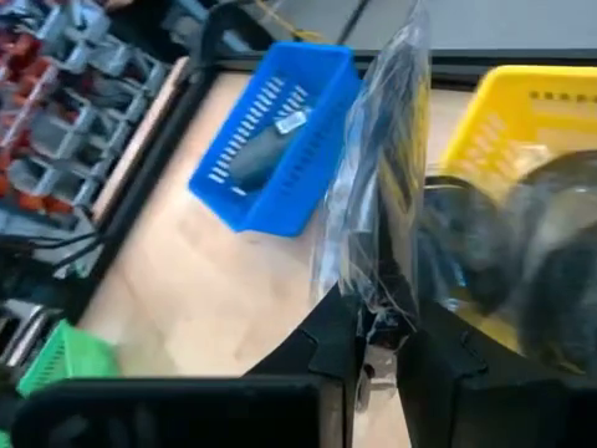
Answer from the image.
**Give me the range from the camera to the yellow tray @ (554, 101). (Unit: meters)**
0.183

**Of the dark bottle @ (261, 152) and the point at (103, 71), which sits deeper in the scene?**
point at (103, 71)

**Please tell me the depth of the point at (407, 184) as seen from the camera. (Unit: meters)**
0.086

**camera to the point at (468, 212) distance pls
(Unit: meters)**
0.176

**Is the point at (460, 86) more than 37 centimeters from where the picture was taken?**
No

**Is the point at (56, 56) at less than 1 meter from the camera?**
No

